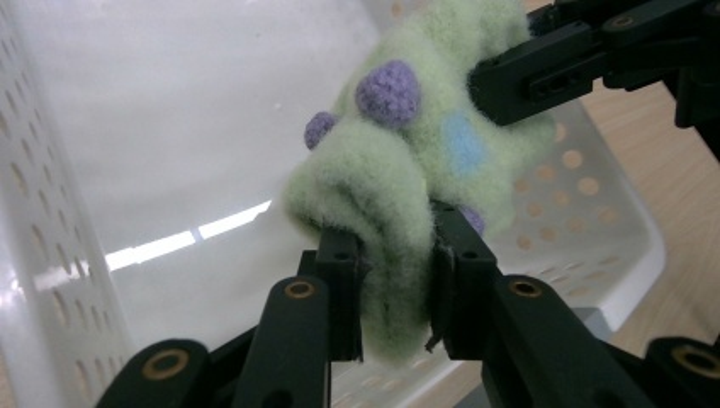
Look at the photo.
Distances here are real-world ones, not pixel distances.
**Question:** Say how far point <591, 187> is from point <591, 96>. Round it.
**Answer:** 23 centimeters

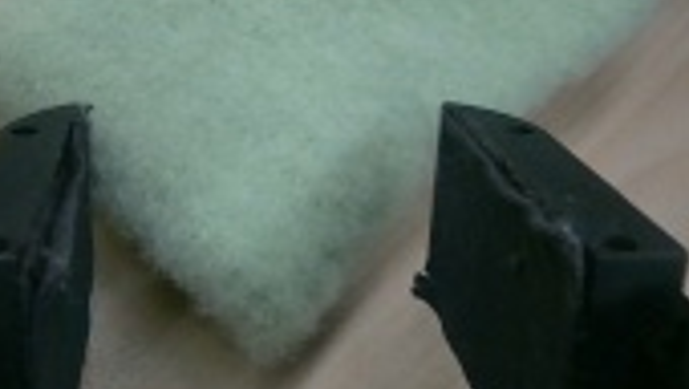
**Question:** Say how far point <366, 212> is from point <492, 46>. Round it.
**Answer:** 3 centimeters

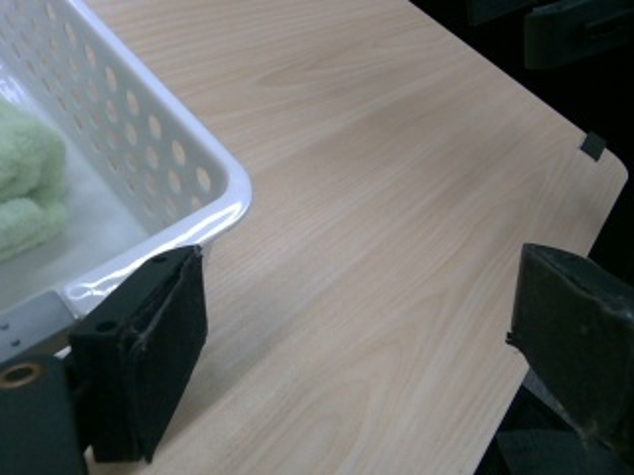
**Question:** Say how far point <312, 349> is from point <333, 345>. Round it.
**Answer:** 1 centimeter

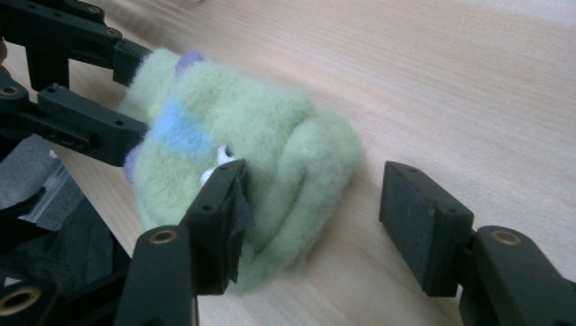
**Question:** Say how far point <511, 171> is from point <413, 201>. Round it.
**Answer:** 5 centimeters

